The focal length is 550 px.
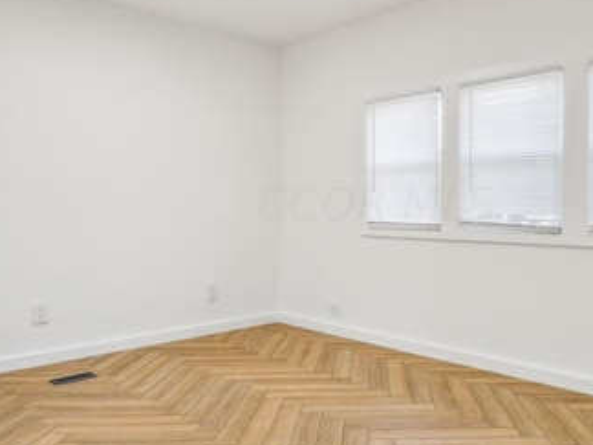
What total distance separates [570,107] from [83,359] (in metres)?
3.64

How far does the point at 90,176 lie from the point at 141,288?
92 centimetres

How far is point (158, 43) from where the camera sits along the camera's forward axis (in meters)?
4.45

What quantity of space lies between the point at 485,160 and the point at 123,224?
2702mm

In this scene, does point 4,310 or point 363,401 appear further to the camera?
point 4,310

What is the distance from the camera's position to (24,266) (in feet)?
13.0

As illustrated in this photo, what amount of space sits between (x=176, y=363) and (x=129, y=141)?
1.68 metres

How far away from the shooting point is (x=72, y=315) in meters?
4.16

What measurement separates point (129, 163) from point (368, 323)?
7.25 ft

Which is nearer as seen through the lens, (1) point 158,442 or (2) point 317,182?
(1) point 158,442

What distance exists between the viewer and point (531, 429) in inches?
101

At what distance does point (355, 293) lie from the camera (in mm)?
4487

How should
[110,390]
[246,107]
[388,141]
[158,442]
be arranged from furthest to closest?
[246,107] → [388,141] → [110,390] → [158,442]

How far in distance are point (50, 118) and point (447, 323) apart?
10.1 feet

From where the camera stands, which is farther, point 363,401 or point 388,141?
point 388,141

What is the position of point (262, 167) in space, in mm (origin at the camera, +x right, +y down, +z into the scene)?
(-282, -506, 5089)

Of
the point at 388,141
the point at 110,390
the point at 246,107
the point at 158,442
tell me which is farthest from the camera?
the point at 246,107

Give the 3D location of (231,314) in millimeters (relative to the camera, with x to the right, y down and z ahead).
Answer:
(-535, 792, 4954)

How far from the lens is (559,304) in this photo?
3.11m

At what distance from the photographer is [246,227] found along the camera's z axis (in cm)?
501

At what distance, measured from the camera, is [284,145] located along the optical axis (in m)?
5.14

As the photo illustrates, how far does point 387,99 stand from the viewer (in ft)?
13.7

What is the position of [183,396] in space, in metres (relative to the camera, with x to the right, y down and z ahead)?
(-0.61, 0.98, 3.29)
